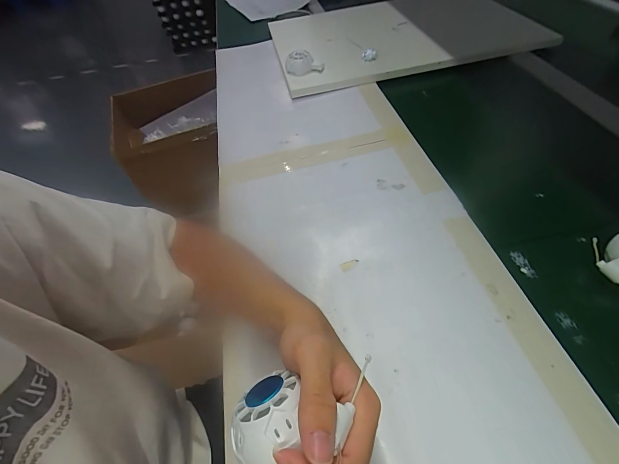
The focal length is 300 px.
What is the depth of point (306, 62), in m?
0.624
